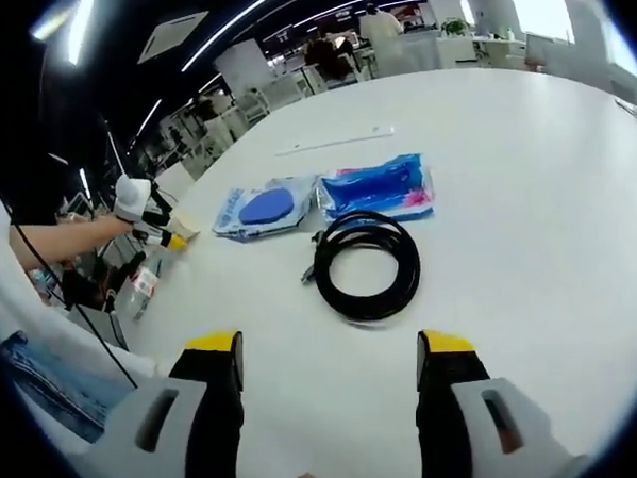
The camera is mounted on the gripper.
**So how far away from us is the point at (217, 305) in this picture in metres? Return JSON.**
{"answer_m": 0.273}

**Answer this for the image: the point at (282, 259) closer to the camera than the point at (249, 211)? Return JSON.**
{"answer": true}

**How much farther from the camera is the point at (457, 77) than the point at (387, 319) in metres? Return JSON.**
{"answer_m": 0.302}

